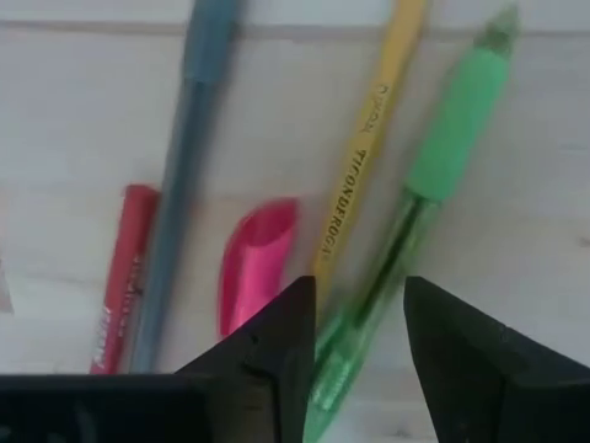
Prompt: Estimate depth: the spot at (337,175). Roughly is fine. Reply in plain English.
Response: It's roughly 0.10m from the lens.

Prompt: Is the spot at (568,20) farther from the camera than the spot at (66,59), or is it the other way around? Reply in plain English.
Response: It would be the spot at (66,59).

Prompt: Which is closer: the spot at (237,350), the spot at (130,33)? Reply in plain English.
Response: It looks like the spot at (237,350) is nearer.

Prompt: So how far away from us is the spot at (138,137) in this picture? Roughly is fine. Reply in plain English.
Response: It's 0.11m away.

Prompt: How far is the spot at (237,350) located from the spot at (66,59)? Roughly is fine. Reply in plain English.
Response: It's about 0.09m.

Prompt: Camera distance of the spot at (578,341)? Roughly is fine. Reply in plain English.
Response: The camera is 0.11m from the spot at (578,341).

Prompt: The spot at (578,341) from the spot at (130,33), distance? Roughly is fine. Reply in plain English.
Response: Just about 0.15m.

